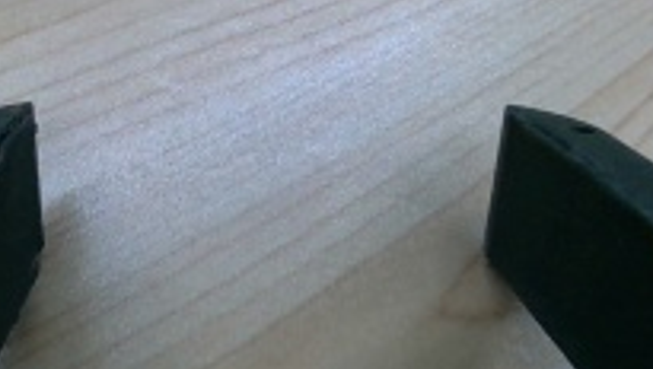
The point at 530,147 lies at roughly 8.8 centimeters from the camera.
The Euclidean distance from the point at 530,147 to the point at 297,271 measures 3.8 centimeters.
Relative to the camera, the point at 504,345 sits at a depth of 10.8 centimeters.
Seen from the camera, the point at 297,271 lies at a depth of 10.6 centimeters.
From the viewpoint of this photo, the point at 574,62 is 13.0 centimeters away.
Measured from the camera, the point at 555,182 is 8.3 centimeters away.
